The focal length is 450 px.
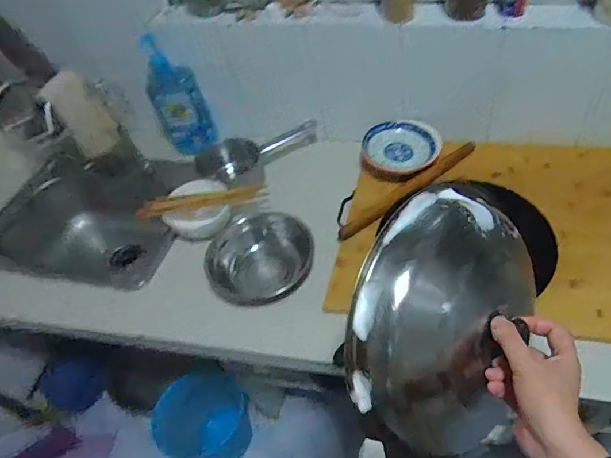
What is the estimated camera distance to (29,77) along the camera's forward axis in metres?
1.19

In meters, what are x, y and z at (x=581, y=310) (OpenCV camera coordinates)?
(0.483, 0.141, 0.714)

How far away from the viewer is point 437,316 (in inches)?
15.56

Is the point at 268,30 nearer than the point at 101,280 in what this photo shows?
Yes

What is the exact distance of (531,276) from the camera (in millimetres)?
487

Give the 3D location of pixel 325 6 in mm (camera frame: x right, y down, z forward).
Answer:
(52, -467, 1010)

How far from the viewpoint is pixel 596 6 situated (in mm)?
829

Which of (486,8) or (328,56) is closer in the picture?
(486,8)

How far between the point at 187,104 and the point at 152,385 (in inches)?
38.52

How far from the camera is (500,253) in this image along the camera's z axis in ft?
1.45

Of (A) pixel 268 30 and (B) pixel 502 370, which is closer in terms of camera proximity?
(B) pixel 502 370

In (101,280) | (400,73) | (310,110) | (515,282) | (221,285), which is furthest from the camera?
(101,280)

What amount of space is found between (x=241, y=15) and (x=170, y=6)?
0.15 m

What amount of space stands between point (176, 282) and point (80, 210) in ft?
1.70

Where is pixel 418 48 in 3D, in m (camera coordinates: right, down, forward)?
(0.247, -0.377, 0.965)

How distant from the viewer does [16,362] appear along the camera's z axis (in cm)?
156.2

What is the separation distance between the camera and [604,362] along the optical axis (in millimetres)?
656

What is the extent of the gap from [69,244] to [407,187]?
878 mm

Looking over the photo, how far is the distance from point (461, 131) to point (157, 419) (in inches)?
43.32

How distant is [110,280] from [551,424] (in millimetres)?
1191

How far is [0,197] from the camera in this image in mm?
1316

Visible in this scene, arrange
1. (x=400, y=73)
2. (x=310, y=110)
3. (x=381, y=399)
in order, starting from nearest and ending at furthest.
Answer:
(x=381, y=399), (x=400, y=73), (x=310, y=110)

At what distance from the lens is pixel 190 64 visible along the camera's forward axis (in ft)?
3.73
